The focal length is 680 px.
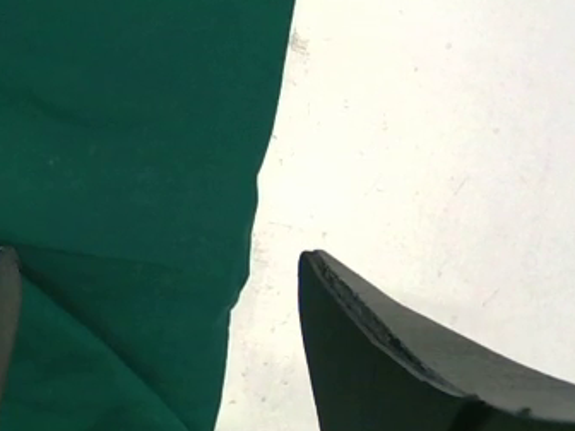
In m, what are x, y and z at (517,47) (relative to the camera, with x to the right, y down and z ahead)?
(0.188, -0.140, 0.584)

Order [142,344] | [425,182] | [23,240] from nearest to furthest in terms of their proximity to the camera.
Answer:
[23,240], [142,344], [425,182]

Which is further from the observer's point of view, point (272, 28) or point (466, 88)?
point (466, 88)

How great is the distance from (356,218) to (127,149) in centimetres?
18.4

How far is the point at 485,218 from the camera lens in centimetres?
57.8

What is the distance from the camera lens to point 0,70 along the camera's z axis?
1.166 feet

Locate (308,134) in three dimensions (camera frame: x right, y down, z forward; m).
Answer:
(0.014, -0.057, 0.476)

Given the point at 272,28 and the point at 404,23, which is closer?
the point at 272,28

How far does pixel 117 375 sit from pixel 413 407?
14.02 inches

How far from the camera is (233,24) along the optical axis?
1.425 ft

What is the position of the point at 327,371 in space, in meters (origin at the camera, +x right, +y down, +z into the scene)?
(0.007, 0.028, 0.125)

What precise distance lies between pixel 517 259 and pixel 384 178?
0.162m

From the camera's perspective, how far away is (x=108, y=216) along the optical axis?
39.9 centimetres

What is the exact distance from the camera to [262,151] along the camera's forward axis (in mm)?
455

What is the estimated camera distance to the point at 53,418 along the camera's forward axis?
1.268 feet

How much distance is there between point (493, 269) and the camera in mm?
588

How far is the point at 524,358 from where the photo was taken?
24.34 inches

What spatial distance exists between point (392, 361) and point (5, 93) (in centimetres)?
33.1

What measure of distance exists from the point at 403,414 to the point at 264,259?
381mm

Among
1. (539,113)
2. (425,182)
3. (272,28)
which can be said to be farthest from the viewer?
(539,113)

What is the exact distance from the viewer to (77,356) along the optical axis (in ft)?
1.289

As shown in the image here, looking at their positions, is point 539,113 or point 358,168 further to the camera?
point 539,113

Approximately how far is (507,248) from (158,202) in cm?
31.8
